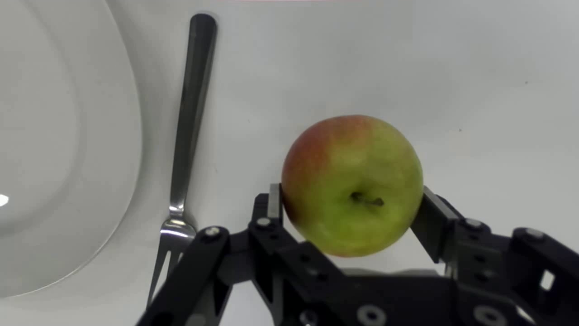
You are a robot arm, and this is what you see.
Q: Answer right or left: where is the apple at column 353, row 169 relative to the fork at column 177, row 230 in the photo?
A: Right.
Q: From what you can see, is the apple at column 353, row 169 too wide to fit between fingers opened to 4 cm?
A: Yes.
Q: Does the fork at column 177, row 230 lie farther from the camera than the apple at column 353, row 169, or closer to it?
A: Farther.
